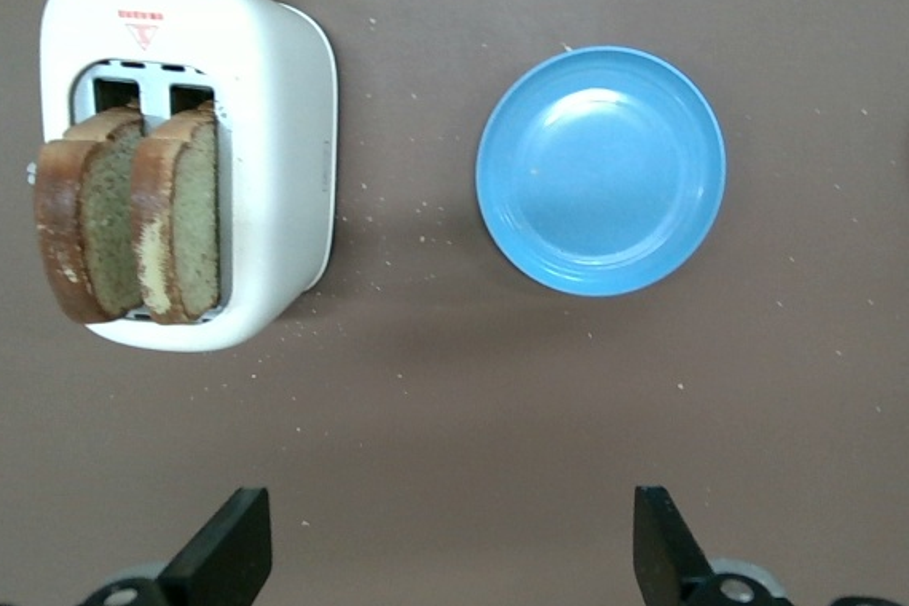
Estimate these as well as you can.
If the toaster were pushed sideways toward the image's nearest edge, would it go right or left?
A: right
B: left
B
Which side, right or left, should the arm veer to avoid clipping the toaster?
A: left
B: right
B
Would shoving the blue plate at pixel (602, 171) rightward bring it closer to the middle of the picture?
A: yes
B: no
B
